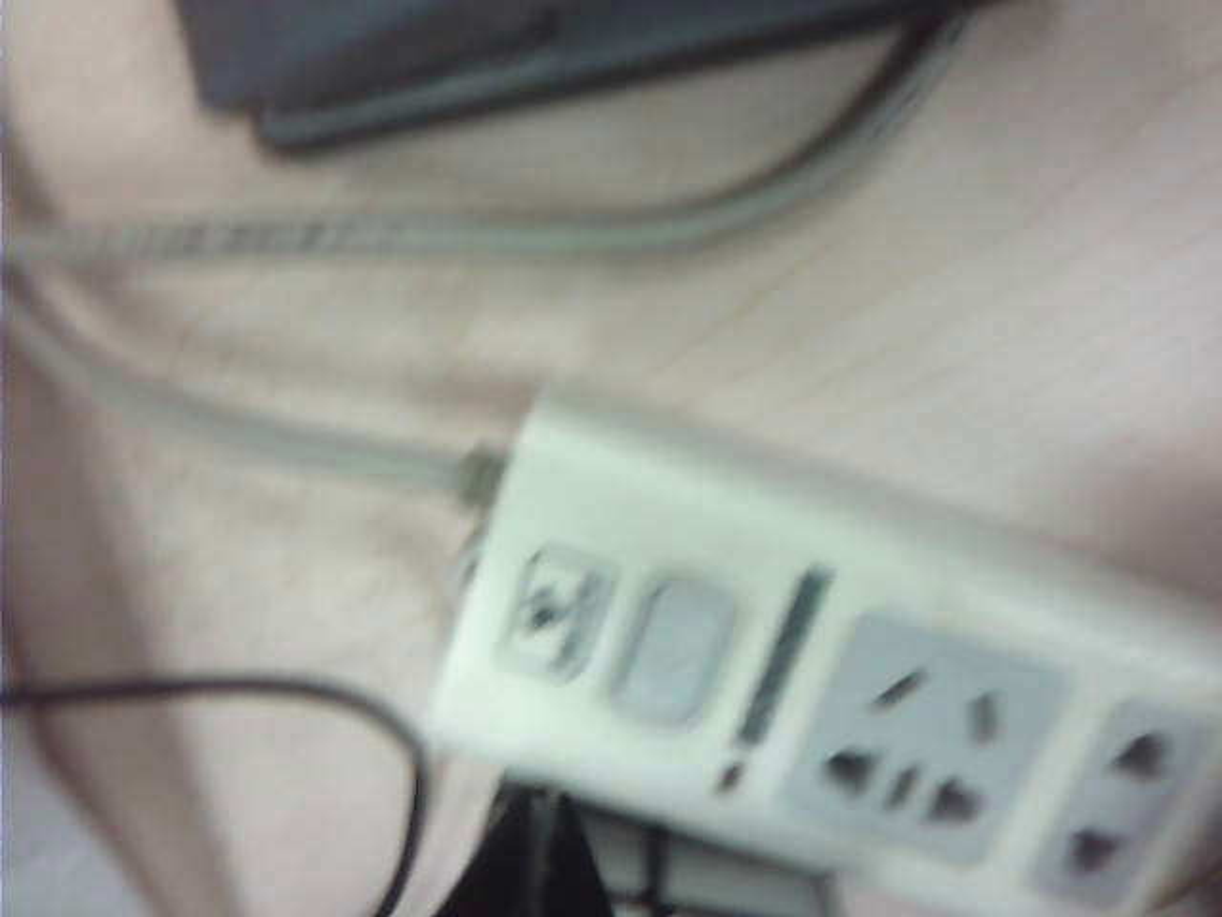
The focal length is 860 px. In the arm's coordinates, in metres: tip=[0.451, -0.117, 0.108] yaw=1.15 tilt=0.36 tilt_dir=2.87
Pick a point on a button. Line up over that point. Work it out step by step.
Button: pixel (673, 652)
Going straight down, the gripper lands at: (578, 681)
Offset right in the picture ~ 0.014 m
Offset up in the picture ~ 0.004 m
Picture right, in the arm's axes = (cos(yaw), sin(yaw)) = (cos(1.15), sin(1.15)) = (0.408, 0.913)
Picture up, in the arm's axes = (-sin(yaw), cos(yaw)) = (-0.913, 0.408)
Move = offset right * picture right + offset up * picture up = 0.014 * (0.408, 0.913) + 0.004 * (-0.913, 0.408) = (0.002, 0.014) m
Goal = tip + move = (0.451, -0.117) + (0.002, 0.014) = (0.453, -0.103) m
Length of the move = sqrt(0.002**2 + 0.014**2) = 0.014 m
Already lined up (within 0.02 m)? 0.014 < 0.02, so yes
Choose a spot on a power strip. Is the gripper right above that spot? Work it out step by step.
Power strip: pixel (802, 690)
Going straight down, the gripper lands at: (578, 681)
Offset right in the picture ~ 0.034 m
Offset up in the picture ~ -0.001 m
Picture right, in the arm's axes = (cos(yaw), sin(yaw)) = (cos(1.15), sin(1.15)) = (0.408, 0.913)
Picture up, in the arm's axes = (-sin(yaw), cos(yaw)) = (-0.913, 0.408)
Move = offset right * picture right + offset up * picture up = 0.034 * (0.408, 0.913) + (-0.001) * (-0.913, 0.408) = (0.015, 0.031) m
Goal = tip + move = (0.451, -0.117) + (0.015, 0.031) = (0.466, -0.086) m
Length of the move = sqrt(0.015**2 + 0.031**2) = 0.034 m
Lined up (within 0.02 m)? 0.034 >= 0.02, so no
